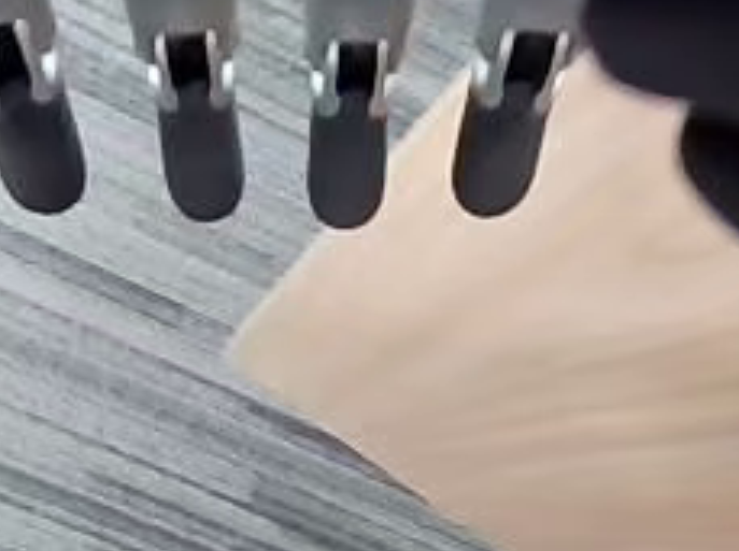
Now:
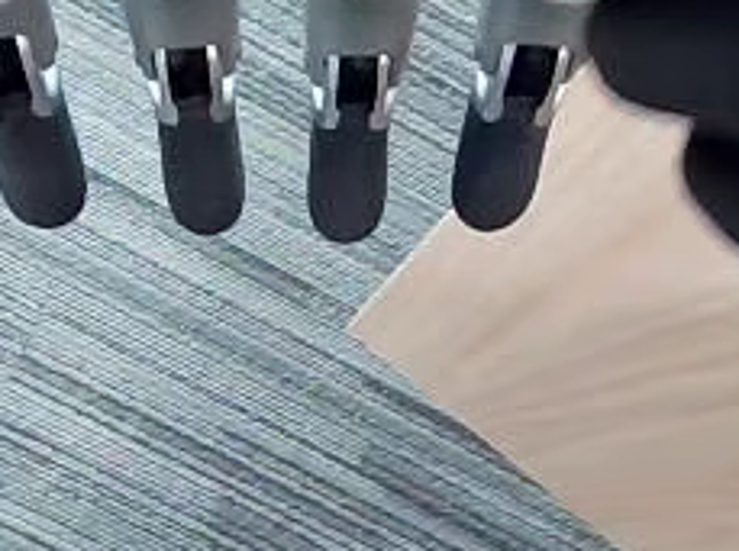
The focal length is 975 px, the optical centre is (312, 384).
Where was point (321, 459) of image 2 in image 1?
[205, 498]
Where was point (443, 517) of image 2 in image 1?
[342, 549]
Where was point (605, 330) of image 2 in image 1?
[504, 367]
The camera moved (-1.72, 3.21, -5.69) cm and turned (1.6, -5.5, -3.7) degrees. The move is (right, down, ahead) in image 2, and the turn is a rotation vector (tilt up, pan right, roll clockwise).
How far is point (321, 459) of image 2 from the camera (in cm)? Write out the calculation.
Match in image 1: (205, 498)
Lens distortion: small
Corrected for the turn = (205, 498) rotated by (-1.6, 5.5, 3.7) degrees = (291, 521)
Shift in y = 521 − 459 = 62 px
Pixels from centre = 521 − 384 = 137 px
Depth = (focal length × move down − pixels from centre × move ahead) ÷ shift = (975 × 3.21 − 137 × (-5.69)) ÷ 62 = (3129.75 − (-779.53)) ÷ 62 = 3909.28 ÷ 62 = 63.1 cm
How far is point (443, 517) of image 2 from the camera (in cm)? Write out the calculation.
Match in image 1: (342, 549)
Lens distortion: small
Corrected for the turn = (342, 549) rotated by (-1.6, 5.5, 3.7) degrees = (425, 583)
Shift in y = 583 − 517 = 66 px
Pixels from centre = 583 − 384 = 199 px
Depth = (focal length × move down − pixels from centre × move ahead) ÷ shift = (975 × 3.21 − 199 × (-5.69)) ÷ 66 = (3129.75 − (-1132.31)) ÷ 66 = 4262.06 ÷ 66 = 64.6 cm
